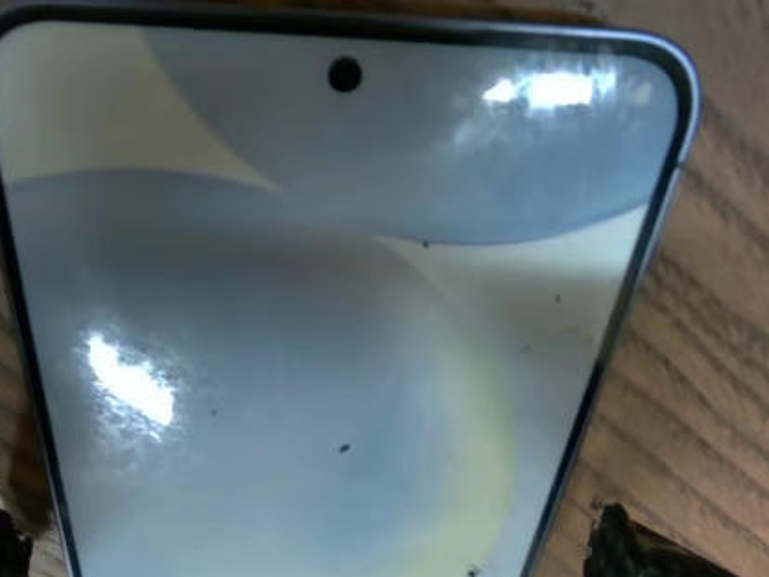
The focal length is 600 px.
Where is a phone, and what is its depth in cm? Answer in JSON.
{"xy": [331, 203], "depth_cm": 6.8}
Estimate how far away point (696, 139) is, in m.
0.08
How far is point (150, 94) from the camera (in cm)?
6.2
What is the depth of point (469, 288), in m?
0.07
